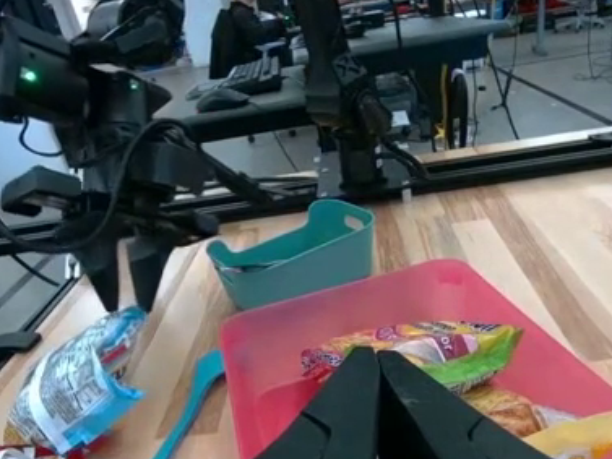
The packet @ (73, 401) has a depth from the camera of 35.1 centimetres.
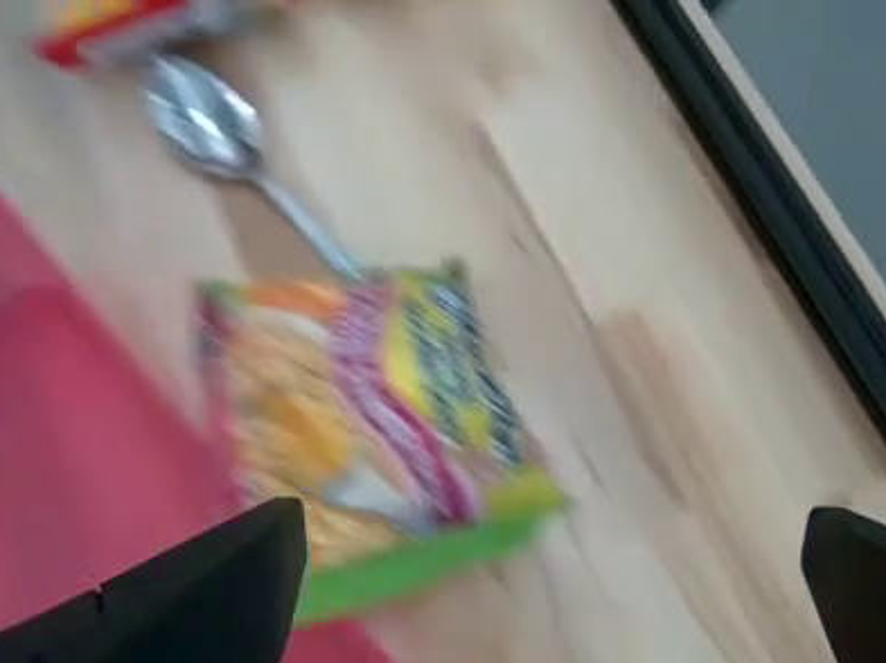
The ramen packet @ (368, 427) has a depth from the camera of 24.2 centimetres.
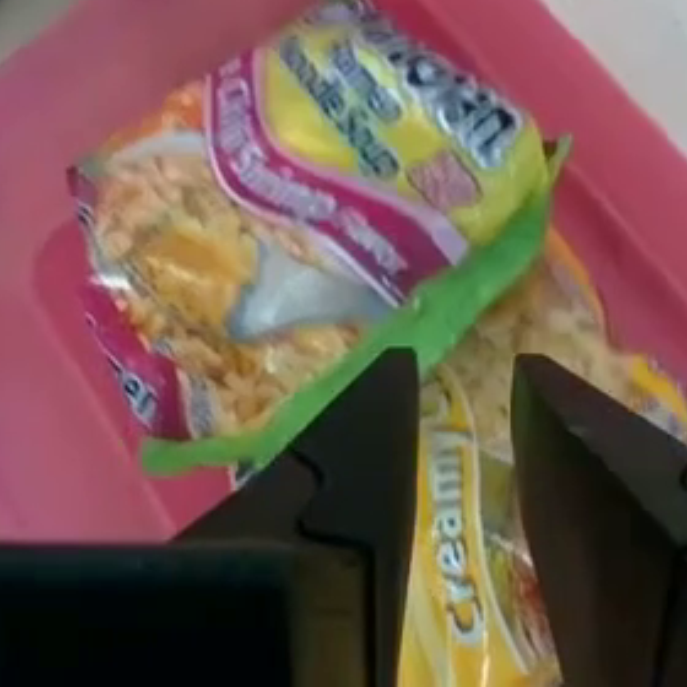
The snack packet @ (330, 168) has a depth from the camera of 19.3 centimetres.
